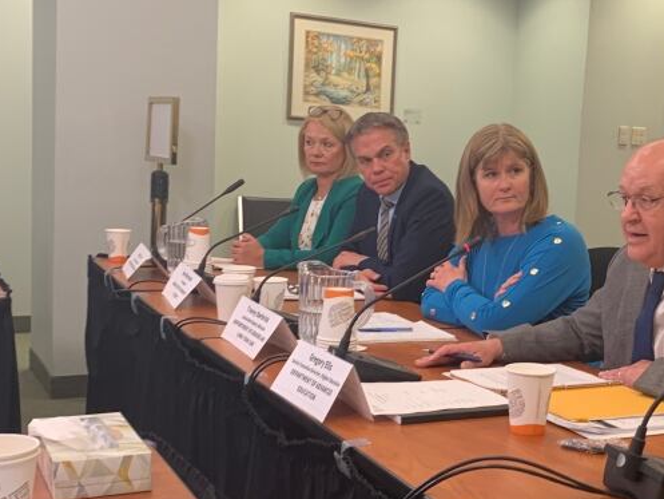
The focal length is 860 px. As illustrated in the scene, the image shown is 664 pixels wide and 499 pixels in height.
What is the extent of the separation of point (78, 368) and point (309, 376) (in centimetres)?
282

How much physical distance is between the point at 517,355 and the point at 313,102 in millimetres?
3705

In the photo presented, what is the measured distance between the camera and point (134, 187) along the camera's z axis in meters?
4.05

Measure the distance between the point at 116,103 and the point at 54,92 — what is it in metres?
0.28

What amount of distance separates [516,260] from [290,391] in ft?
3.03

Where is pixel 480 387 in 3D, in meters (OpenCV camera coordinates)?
(0.28, 0.26, 1.63)

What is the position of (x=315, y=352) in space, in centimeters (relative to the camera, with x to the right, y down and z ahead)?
(-3, 18, 148)

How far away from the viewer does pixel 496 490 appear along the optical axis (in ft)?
3.68

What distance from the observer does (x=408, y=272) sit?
2.78m

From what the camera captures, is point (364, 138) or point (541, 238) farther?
point (364, 138)

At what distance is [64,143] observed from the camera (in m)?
3.90

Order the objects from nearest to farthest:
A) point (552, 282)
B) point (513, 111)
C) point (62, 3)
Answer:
1. point (552, 282)
2. point (62, 3)
3. point (513, 111)

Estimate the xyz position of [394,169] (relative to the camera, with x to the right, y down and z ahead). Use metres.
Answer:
(0.21, -0.27, 2.92)

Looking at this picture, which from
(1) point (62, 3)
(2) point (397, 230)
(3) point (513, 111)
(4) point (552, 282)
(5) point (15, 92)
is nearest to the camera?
(4) point (552, 282)

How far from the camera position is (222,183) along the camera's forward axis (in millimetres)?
5227

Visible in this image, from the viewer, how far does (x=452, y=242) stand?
2.86m

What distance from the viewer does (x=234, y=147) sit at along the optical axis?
17.3ft

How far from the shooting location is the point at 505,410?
1482 mm

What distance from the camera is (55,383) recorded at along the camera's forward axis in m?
3.96

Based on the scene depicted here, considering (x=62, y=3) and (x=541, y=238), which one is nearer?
(x=541, y=238)

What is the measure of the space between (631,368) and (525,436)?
444mm

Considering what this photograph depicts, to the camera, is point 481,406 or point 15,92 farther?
point 15,92

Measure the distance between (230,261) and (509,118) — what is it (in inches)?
134
